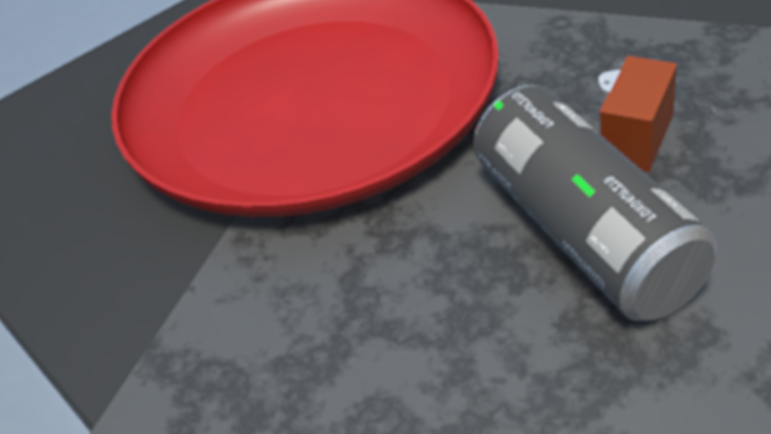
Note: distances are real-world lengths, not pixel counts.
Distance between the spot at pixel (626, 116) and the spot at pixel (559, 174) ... 6.7 cm
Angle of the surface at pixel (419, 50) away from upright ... 90°
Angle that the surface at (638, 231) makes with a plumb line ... 69°
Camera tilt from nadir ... 46°
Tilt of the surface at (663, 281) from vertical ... 0°
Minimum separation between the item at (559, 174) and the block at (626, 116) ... 1.0 cm
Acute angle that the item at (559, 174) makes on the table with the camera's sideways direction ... 63°
